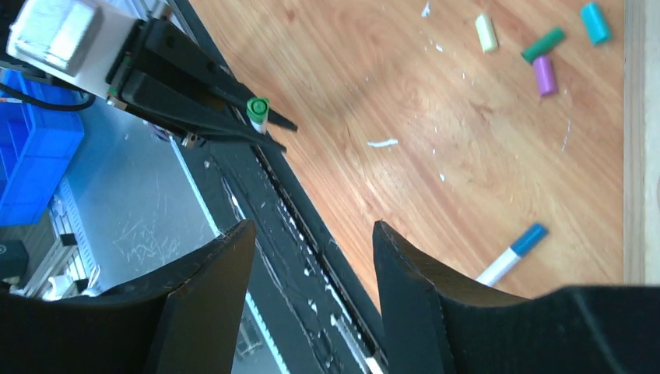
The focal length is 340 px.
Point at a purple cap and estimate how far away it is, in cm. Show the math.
Pixel: (546, 82)
Edge pixels: (540, 56), (549, 94)
Size in pixels = √((549 − 540)² + (94 − 56)²) = 39 px
True size ≈ 3.3 cm
Depth = focal length × true size / size in pixels = 340 × 3.3 / 39 = 28.8 cm
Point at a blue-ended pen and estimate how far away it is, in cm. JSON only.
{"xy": [535, 234], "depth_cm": 27.3}
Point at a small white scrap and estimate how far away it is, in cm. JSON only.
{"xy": [391, 142], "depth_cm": 34.8}
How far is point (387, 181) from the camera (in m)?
0.35
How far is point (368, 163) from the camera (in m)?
0.36
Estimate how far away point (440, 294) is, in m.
0.07
